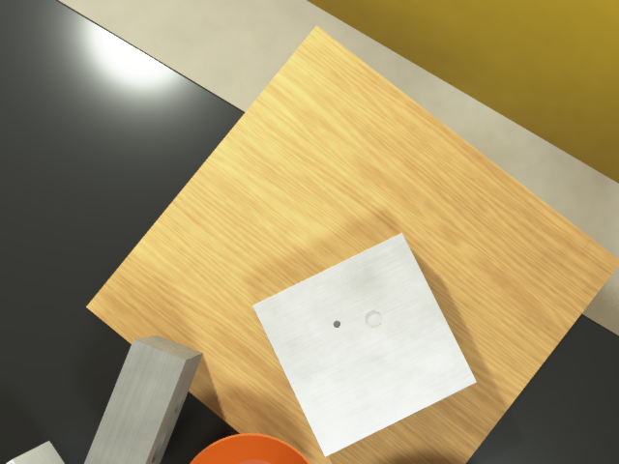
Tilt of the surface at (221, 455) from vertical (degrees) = 34
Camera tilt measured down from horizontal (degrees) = 85
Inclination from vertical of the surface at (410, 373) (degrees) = 90
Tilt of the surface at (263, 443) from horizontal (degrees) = 61
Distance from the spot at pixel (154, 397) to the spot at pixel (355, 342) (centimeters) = 21
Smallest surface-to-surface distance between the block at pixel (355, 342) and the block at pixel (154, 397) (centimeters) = 7
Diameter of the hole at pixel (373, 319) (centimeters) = 2
